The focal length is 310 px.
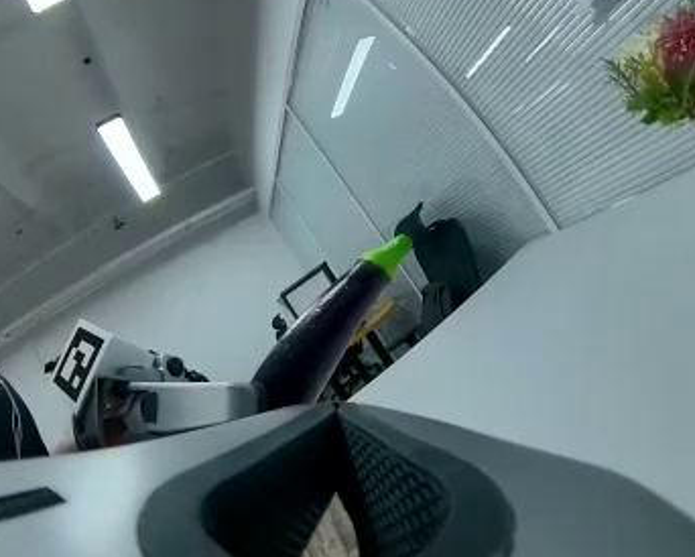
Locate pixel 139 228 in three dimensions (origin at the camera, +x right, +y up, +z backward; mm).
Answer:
(-3087, 706, -3982)

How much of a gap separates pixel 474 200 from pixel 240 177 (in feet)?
13.291

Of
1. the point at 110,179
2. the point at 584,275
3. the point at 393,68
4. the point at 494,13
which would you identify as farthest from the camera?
the point at 110,179

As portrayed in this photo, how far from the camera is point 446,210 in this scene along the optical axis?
1502 millimetres

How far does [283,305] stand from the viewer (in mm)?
2166

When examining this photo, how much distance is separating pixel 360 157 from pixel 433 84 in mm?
805

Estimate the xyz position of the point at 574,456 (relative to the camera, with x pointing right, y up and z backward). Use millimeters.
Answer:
(239, -192, -259)

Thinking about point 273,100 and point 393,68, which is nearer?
point 393,68

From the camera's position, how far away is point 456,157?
1.262 m

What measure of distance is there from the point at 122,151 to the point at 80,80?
95.6 centimetres

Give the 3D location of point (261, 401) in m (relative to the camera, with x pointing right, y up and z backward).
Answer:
(-0.052, -0.075, -0.175)

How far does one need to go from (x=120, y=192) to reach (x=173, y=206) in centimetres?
80.1

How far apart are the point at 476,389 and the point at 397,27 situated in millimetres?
1388

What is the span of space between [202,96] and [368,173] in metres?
2.636

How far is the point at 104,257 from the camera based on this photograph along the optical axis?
3.792m

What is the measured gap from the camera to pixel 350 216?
2.402 meters

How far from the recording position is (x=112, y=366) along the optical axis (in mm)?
193

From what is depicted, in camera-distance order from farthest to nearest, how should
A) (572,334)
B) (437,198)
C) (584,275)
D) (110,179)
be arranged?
(110,179) > (437,198) > (584,275) > (572,334)

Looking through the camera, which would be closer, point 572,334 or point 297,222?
point 572,334

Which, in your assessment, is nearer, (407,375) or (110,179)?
(407,375)

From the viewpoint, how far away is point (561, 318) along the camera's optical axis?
52.4cm

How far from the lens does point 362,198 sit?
2.122m

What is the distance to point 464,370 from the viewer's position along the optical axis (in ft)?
2.063
